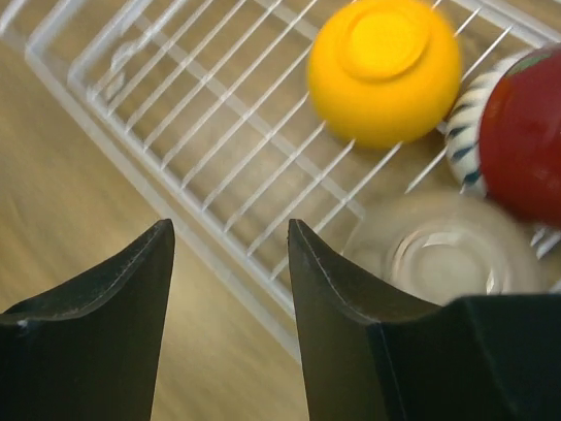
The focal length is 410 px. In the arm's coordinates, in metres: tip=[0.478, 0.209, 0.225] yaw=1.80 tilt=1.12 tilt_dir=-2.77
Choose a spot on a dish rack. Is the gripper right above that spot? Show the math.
Dish rack: at (168, 34)
Where the gripper would land: (307, 252)
Gap right in the image: about -0.134 m
Gap up in the image: about 0.226 m
Image right, in the arm's axes = (cos(yaw), sin(yaw)) = (cos(1.80), sin(1.80)) = (-0.227, 0.974)
Image up, in the arm's axes = (-sin(yaw), cos(yaw)) = (-0.974, -0.227)
Move = gap right * image right + gap up * image up = -0.134 * (-0.227, 0.974) + 0.226 * (-0.974, -0.227) = (-0.190, -0.182) m
Goal = tip + move = (0.478, 0.209) + (-0.190, -0.182) = (0.288, 0.027) m
Length of the move = sqrt((-0.190)^2 + (-0.182)^2) = 0.263 m
Lined up (within 0.02 m)? 0.263 >= 0.02, so no
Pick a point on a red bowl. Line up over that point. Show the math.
Red bowl: at (526, 127)
Where the gripper would land: (307, 252)
Gap right in the image: about 0.135 m
Gap up in the image: about 0.058 m
Image right, in the arm's axes = (cos(yaw), sin(yaw)) = (cos(1.80), sin(1.80)) = (-0.227, 0.974)
Image up, in the arm's axes = (-sin(yaw), cos(yaw)) = (-0.974, -0.227)
Move = gap right * image right + gap up * image up = 0.135 * (-0.227, 0.974) + 0.058 * (-0.974, -0.227) = (-0.087, 0.118) m
Goal = tip + move = (0.478, 0.209) + (-0.087, 0.118) = (0.391, 0.327) m
Length of the move = sqrt((-0.087)^2 + 0.118^2) = 0.147 m
Lined up to begin with (within 0.02 m)? 0.147 >= 0.02, so no
